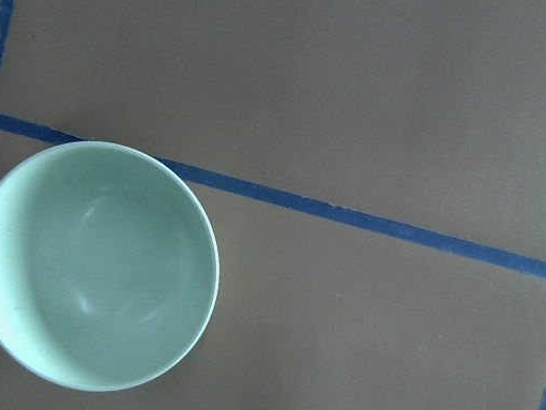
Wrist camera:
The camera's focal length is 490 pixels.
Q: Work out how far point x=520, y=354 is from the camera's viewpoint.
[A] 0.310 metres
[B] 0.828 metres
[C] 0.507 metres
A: [A]
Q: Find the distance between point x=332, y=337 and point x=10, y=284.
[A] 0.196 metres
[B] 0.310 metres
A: [A]
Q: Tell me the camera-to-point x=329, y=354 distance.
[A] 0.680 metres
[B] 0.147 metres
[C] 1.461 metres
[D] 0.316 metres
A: [D]
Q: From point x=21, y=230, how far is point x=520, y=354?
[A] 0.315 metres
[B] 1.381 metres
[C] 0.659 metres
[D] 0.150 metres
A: [A]
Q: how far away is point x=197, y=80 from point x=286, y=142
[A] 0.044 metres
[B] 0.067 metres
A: [B]
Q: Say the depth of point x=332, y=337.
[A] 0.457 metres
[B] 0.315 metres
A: [B]
